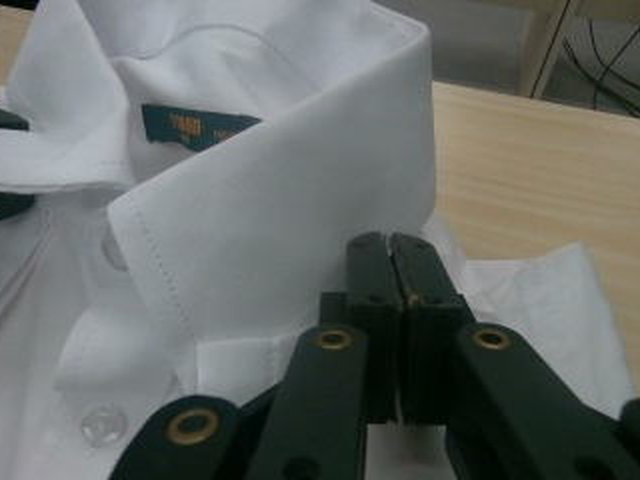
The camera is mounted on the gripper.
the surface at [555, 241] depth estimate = 21.9 centimetres.
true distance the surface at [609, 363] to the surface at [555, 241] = 7.4 centimetres.
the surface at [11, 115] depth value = 10.5 centimetres.
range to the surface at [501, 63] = 170.9 centimetres.
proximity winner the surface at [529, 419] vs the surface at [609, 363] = The surface at [529, 419].
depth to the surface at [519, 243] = 21.9 centimetres.
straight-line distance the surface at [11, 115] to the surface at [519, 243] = 21.1 centimetres.
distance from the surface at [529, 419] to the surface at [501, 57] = 199.4 centimetres.
